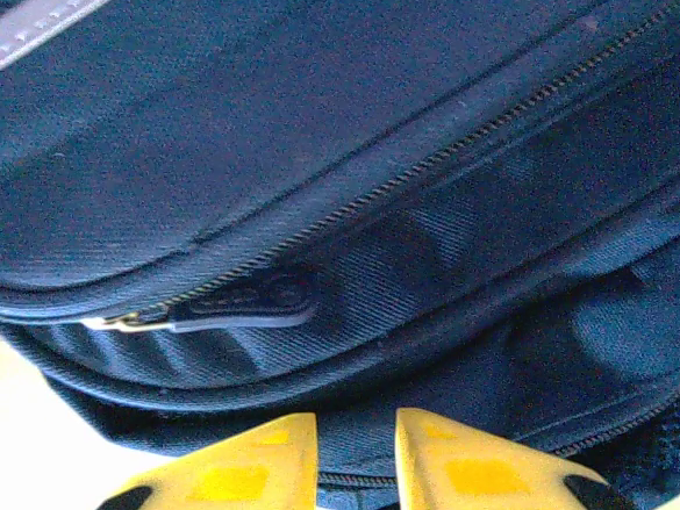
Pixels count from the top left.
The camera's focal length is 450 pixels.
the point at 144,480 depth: 7cm
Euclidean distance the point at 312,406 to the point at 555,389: 6cm
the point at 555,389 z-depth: 12cm
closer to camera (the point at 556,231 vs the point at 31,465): the point at 556,231
